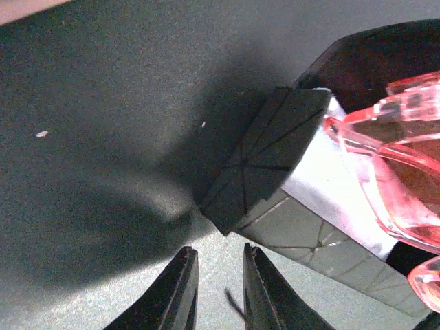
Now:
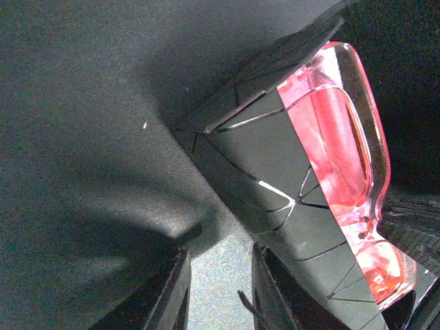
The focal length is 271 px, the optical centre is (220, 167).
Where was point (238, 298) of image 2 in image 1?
hidden
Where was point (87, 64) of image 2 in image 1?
[164, 70]
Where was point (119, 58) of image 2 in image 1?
[189, 66]
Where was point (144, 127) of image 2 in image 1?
[202, 126]
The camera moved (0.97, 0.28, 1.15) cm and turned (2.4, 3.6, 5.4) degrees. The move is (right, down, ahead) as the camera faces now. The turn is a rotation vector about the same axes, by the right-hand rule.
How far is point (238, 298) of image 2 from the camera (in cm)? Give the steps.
Match in image 1: hidden, so can't triangulate
Depth ~ 11.8 cm
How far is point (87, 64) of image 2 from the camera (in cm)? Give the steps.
Match in image 1: (164, 70)
Lens distortion: small
With the camera's turn undone = (164, 70) rotated by (-2.4, -3.6, -5.4) degrees = (138, 88)
Shift in x = 138 - 87 = 51 px
Pixels from centre = 138 - 220 = -82 px
Depth = (focal length * move right - pixels from centre * move ahead) / shift = (271 * 0.97 - (-82) * 1.15) / 51 = (262.87 - (-94.3)) / 51 = 357.17 / 51 = 7.0 cm
